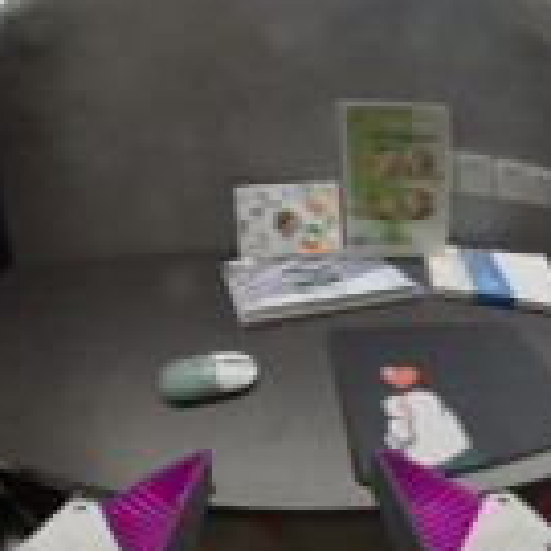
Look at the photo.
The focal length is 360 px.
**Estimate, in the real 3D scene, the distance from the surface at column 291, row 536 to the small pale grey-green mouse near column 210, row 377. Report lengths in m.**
I'd say 1.085 meters.

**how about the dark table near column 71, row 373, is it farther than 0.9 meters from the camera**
no

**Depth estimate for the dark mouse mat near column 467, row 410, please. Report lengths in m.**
Its depth is about 0.314 meters.

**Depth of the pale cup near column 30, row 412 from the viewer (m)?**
I can't find the pale cup in this picture.

